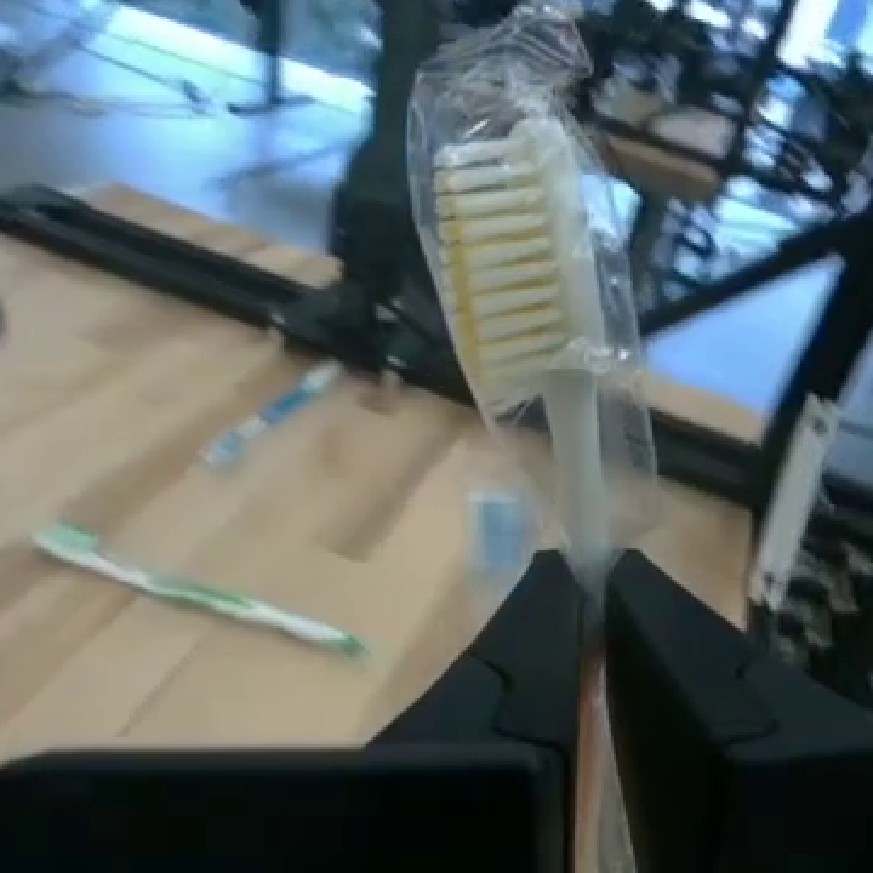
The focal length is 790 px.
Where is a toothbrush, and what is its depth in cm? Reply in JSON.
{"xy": [71, 544], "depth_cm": 42.2}
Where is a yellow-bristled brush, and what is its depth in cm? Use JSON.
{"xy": [520, 263], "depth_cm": 10.3}
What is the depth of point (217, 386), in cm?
59.1
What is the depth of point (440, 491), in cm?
54.9
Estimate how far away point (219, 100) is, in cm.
418.1
